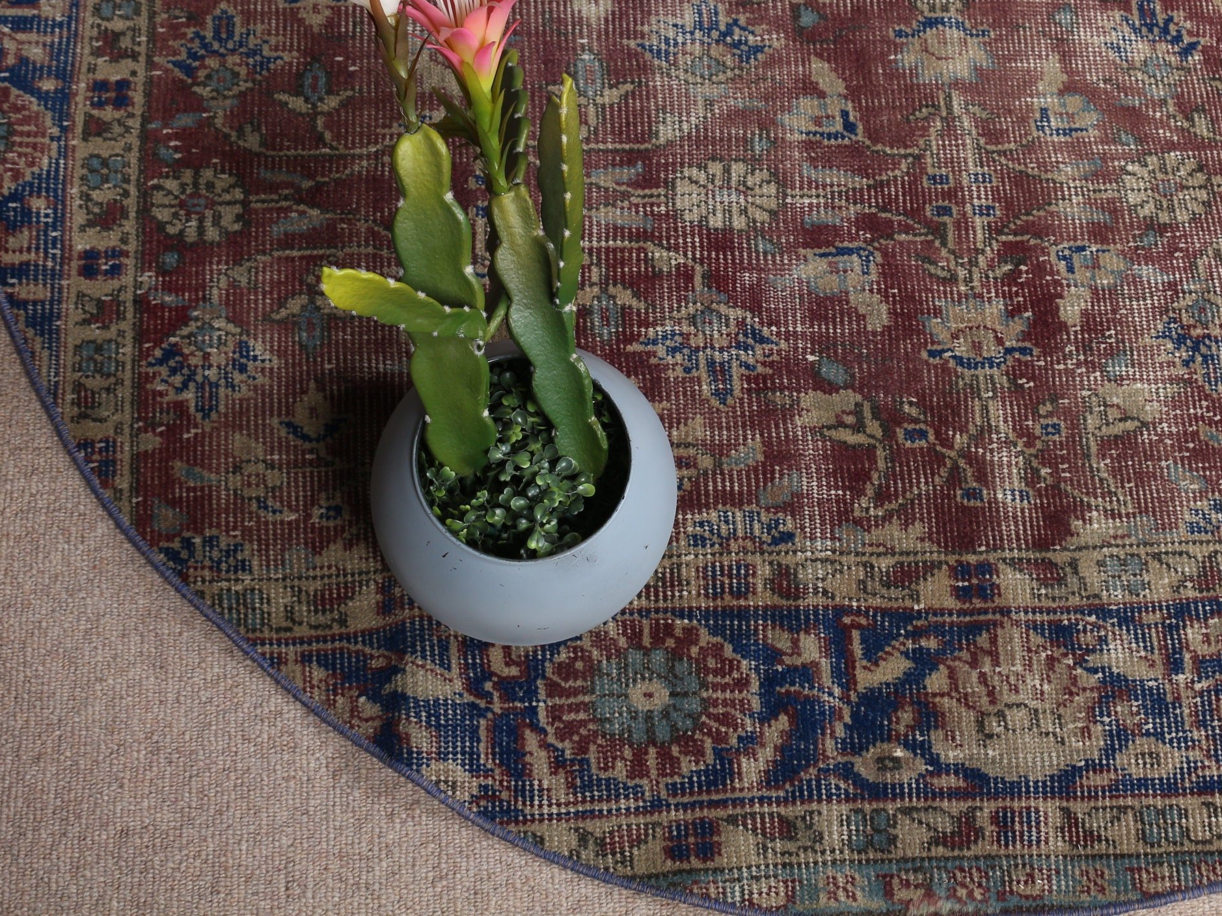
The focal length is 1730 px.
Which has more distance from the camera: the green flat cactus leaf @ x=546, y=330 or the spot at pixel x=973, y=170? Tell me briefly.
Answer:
The spot at pixel x=973, y=170, by depth.
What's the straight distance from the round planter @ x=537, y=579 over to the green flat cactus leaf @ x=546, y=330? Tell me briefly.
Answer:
About 0.18 m, straight-line.
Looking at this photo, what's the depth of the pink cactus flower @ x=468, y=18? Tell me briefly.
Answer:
Estimated at 0.87 m.
